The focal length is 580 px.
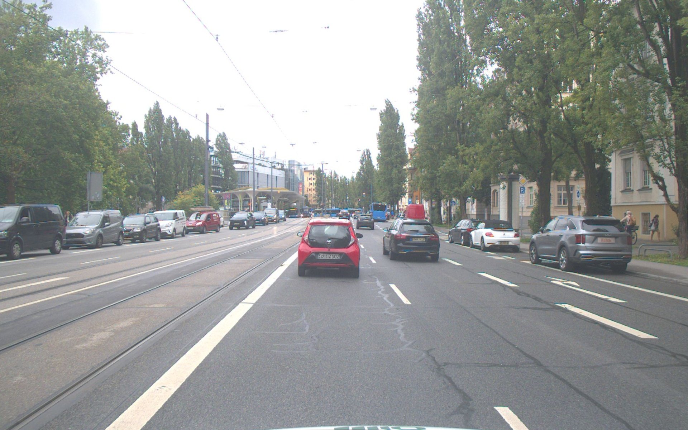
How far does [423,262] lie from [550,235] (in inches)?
172

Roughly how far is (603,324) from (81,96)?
50.2m

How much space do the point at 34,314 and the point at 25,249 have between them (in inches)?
561

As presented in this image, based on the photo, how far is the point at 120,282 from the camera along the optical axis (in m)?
12.7

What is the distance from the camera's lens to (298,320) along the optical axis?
849 cm

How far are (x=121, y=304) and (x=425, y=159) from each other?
59944 mm

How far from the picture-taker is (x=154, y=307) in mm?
9520

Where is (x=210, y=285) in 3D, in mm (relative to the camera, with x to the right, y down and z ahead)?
(-3058, 1541, 12689)

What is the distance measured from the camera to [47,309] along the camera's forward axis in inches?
367

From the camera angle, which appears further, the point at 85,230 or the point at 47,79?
the point at 47,79

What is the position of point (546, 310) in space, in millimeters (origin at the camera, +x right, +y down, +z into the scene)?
(3358, 1617, 9889)

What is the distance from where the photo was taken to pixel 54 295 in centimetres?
1083

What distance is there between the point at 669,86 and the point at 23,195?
59540mm

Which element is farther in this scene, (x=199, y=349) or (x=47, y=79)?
(x=47, y=79)

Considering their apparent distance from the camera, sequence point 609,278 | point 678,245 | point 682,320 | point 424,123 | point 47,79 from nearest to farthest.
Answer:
point 682,320, point 609,278, point 678,245, point 47,79, point 424,123

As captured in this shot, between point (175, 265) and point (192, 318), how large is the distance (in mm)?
9176

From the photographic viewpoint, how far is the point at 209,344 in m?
6.84

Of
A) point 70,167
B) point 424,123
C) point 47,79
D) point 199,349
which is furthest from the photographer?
point 424,123

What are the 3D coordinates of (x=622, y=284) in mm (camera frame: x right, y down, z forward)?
(6728, 1722, 14256)

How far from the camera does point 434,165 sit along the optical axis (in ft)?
209

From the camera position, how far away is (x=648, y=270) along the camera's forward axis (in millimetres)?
17853

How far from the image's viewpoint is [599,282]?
1479cm

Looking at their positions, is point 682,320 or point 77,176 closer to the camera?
point 682,320
